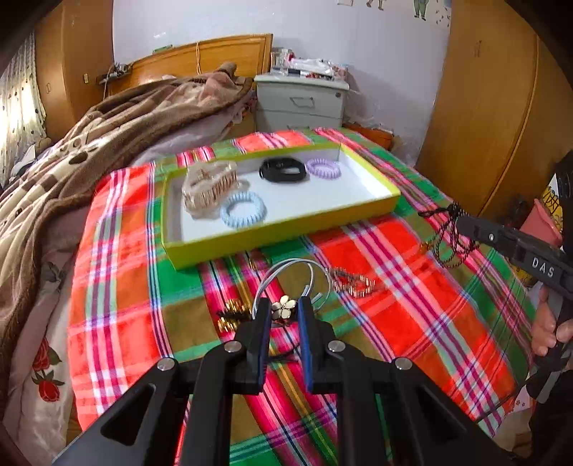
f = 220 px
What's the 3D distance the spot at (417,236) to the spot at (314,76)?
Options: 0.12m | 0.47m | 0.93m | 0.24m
0.93m
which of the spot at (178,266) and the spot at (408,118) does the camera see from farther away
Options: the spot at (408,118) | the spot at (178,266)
the spot at (408,118)
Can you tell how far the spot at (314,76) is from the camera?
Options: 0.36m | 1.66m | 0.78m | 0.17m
0.78m
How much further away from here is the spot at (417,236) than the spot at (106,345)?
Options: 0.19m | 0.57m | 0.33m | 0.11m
0.11m
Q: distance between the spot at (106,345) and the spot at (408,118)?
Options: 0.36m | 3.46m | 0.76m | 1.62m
1.62m
